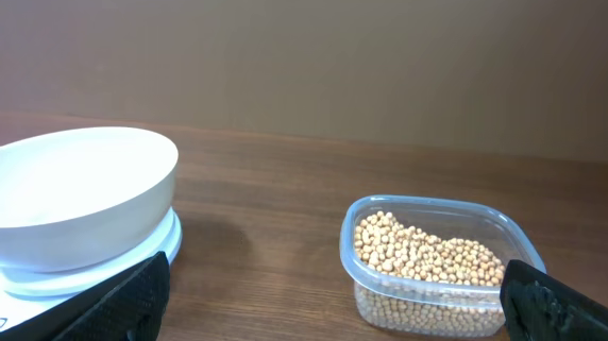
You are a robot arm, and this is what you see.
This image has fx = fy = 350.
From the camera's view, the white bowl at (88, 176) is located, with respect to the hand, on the left.
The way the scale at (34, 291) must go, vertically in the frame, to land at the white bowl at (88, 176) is up.
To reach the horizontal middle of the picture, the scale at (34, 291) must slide right.
